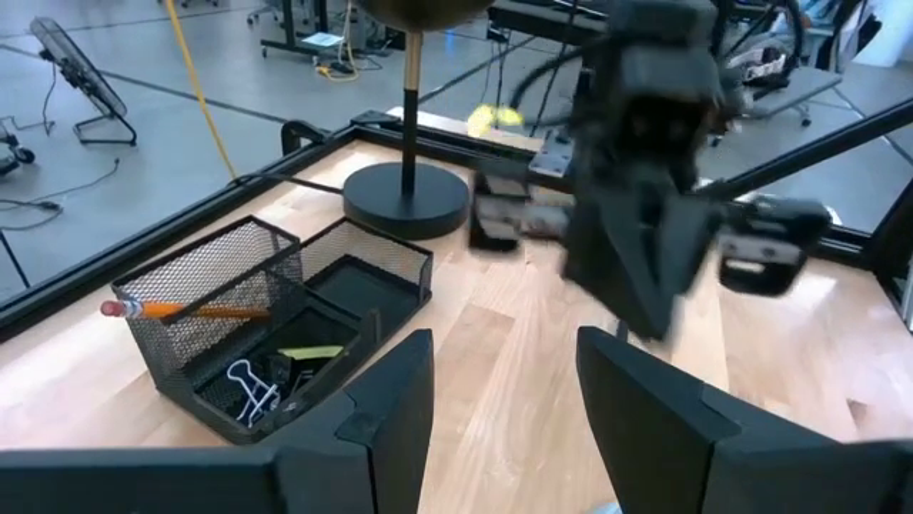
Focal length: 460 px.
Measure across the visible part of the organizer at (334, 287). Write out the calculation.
True size ≈ 21.9 cm
Edges: (153, 376), (419, 248)
Size in the image = √((419 - 153)² + (376 - 248)²) = 295 px
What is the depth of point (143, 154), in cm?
253.2
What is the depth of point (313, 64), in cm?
420.3
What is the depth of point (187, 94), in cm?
332.6
